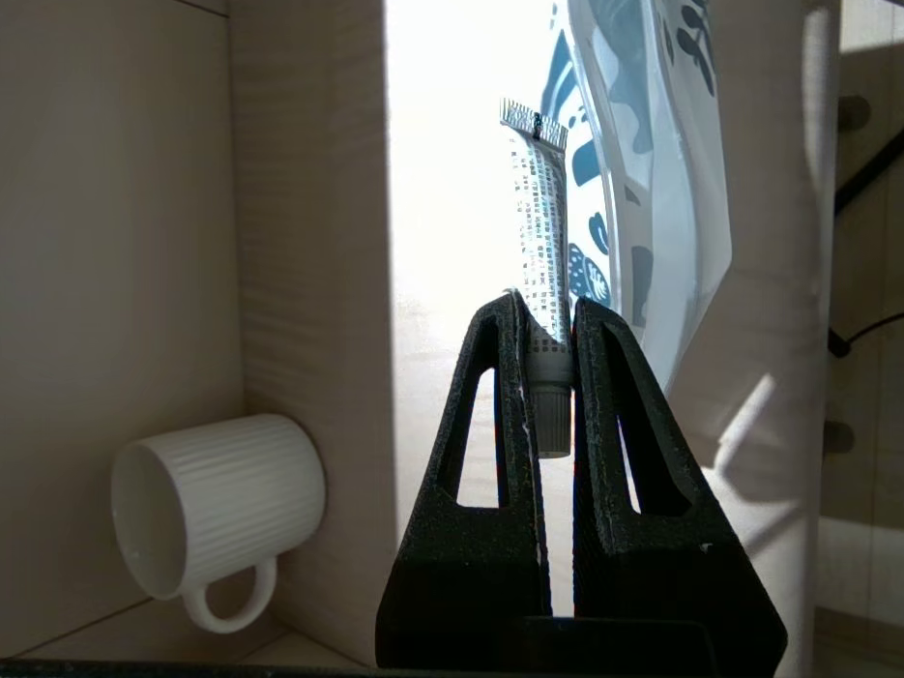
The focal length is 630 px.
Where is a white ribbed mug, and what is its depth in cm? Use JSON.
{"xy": [216, 498], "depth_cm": 34.2}
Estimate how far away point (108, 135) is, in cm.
37.1
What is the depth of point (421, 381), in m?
0.350
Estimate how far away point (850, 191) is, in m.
0.869
